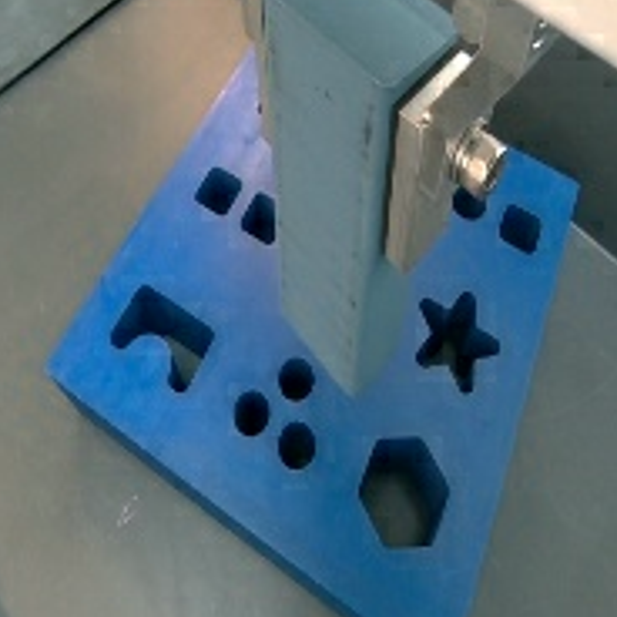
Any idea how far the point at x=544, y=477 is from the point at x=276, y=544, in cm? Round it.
16 cm
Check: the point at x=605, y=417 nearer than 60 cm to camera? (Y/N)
Y
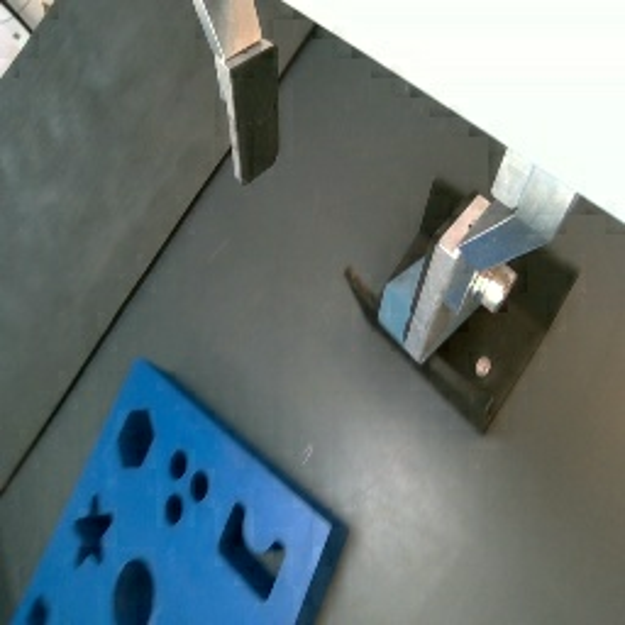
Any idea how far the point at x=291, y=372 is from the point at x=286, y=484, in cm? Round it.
9 cm
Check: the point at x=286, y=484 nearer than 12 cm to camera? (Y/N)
N
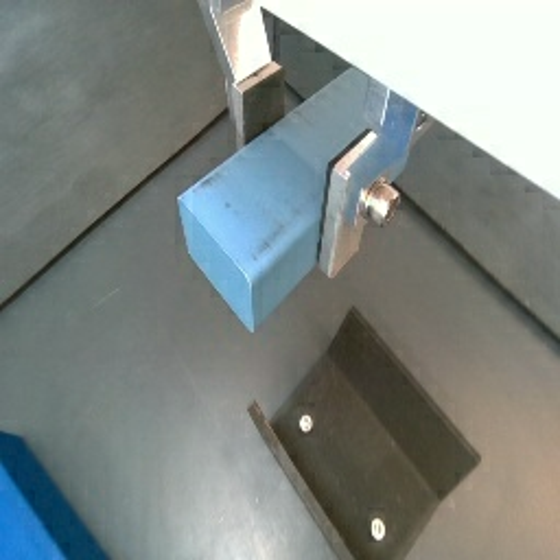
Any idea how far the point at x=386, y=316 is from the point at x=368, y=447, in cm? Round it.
9 cm
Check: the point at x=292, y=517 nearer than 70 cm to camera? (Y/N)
Y
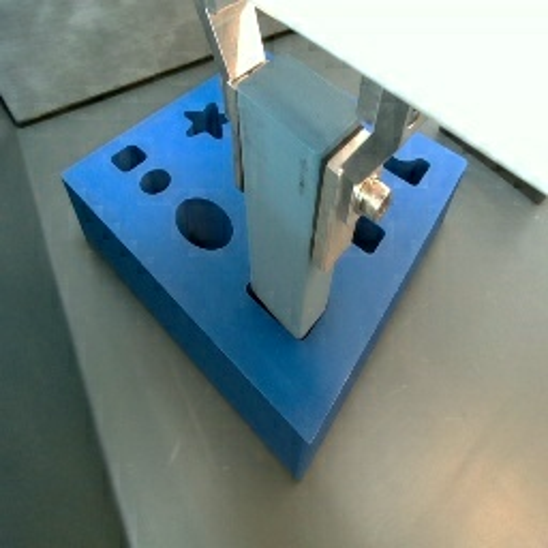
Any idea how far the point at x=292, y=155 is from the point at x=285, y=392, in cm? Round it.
9 cm
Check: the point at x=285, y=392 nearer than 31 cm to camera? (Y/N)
Y
